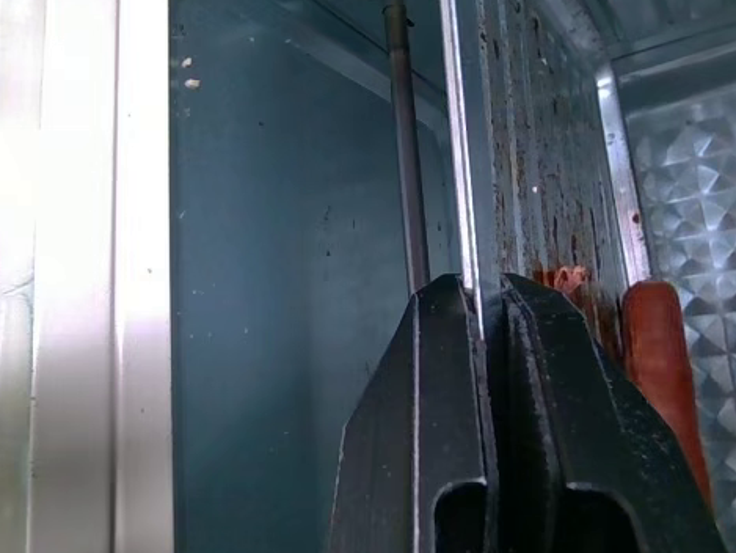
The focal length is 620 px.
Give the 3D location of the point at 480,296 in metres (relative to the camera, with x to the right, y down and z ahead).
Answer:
(0.016, 0.003, 0.085)

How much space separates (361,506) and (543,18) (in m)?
0.15

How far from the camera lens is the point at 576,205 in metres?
0.16

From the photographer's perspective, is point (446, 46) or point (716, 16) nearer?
point (446, 46)

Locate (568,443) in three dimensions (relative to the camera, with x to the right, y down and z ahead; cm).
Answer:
(2.0, 1.7, 6.2)

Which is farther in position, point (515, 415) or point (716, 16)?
point (716, 16)

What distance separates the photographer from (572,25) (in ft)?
0.62

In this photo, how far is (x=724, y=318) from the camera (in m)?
0.23

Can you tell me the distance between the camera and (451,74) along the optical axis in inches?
3.81

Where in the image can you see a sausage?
(656, 368)

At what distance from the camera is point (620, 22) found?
21.8 centimetres

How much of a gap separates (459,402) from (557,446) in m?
0.01

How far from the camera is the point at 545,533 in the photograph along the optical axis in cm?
6.3

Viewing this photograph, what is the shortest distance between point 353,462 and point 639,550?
28mm

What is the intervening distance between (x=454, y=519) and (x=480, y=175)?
0.170ft

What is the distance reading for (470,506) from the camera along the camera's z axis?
0.06m

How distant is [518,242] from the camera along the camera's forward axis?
11.3cm

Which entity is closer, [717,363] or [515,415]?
[515,415]
